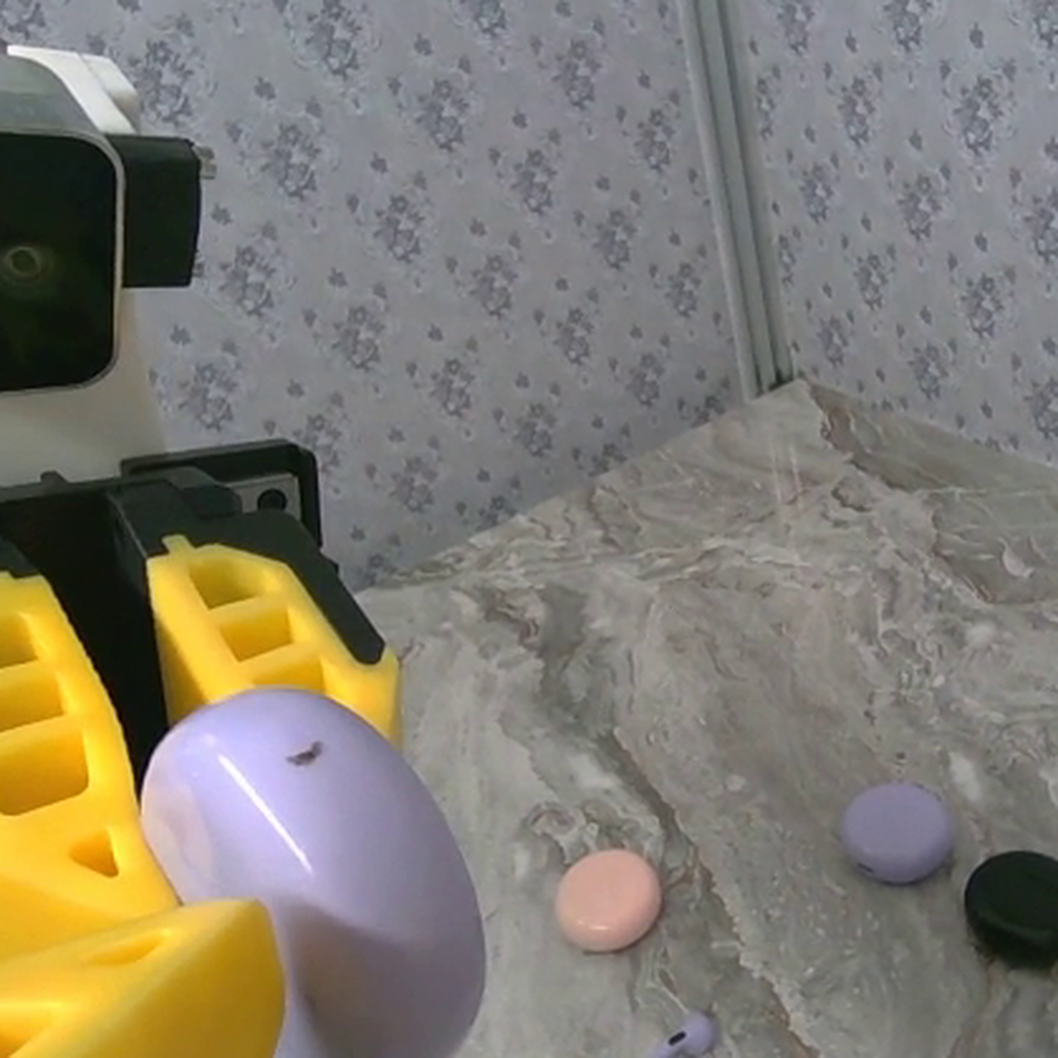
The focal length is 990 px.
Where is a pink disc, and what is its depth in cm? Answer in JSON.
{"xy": [609, 897], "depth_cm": 44.2}
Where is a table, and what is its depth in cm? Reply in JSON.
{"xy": [915, 612], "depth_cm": 59.5}
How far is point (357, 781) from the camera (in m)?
0.101
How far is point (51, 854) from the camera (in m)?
0.110
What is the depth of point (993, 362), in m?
0.726
